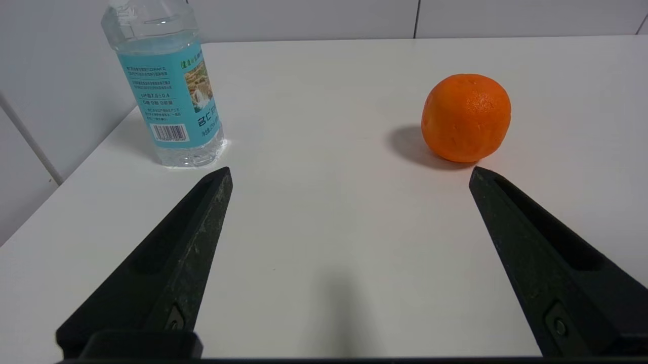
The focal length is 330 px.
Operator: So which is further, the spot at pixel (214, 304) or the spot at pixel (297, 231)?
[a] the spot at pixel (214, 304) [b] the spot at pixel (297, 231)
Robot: [b] the spot at pixel (297, 231)
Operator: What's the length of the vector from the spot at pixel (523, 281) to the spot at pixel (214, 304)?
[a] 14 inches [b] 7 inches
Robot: [b] 7 inches
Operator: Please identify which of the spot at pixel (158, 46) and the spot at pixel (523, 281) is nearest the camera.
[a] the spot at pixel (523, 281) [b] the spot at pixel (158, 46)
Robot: [a] the spot at pixel (523, 281)
